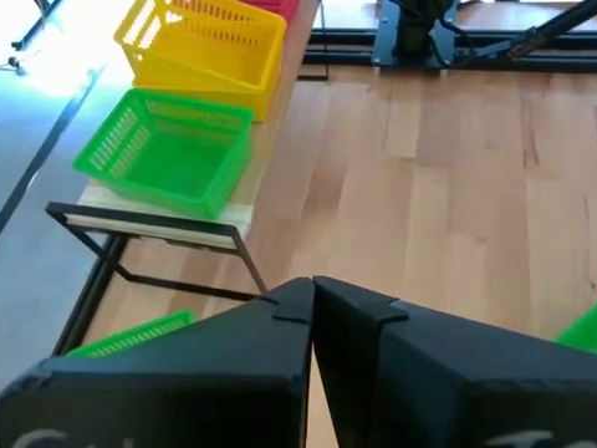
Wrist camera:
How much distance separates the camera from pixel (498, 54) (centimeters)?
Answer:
65.3 centimeters
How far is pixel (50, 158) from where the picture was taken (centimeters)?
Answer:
203.3 centimeters
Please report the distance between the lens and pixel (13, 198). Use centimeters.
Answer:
190.9 centimeters
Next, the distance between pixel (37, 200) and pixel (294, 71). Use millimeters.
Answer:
1854 millimeters
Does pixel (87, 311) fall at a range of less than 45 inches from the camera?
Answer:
yes
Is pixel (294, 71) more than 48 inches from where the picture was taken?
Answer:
no
